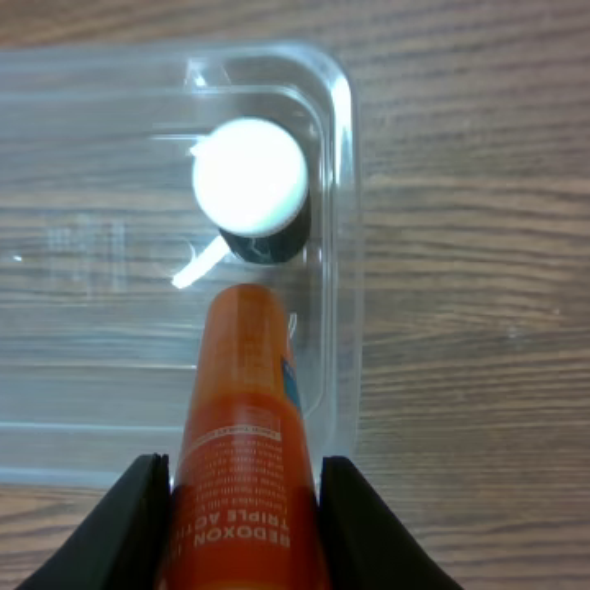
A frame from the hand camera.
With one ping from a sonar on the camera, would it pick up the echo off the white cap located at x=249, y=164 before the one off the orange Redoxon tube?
no
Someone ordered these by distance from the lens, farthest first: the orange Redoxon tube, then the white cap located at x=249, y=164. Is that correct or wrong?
wrong
